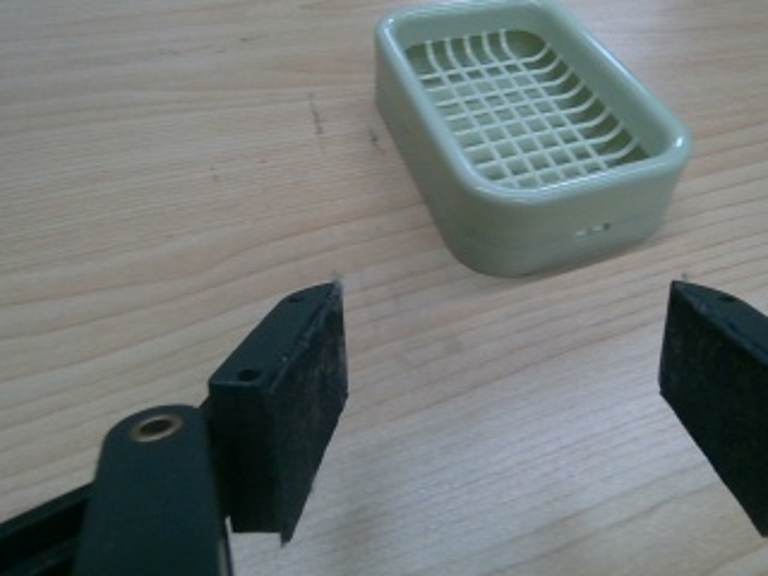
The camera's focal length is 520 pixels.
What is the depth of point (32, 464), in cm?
13.3
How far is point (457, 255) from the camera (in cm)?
17.9
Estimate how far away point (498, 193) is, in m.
0.15
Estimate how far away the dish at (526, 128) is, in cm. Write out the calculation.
Actual size ≈ 8.9 cm
Edges: (415, 179), (628, 72)
Size in pixels = sqrt((628 - 415)^2 + (179 - 72)^2) = 238 px
Depth = focal length * actual size / size in pixels = 520 * 8.9 / 238 = 19.4 cm
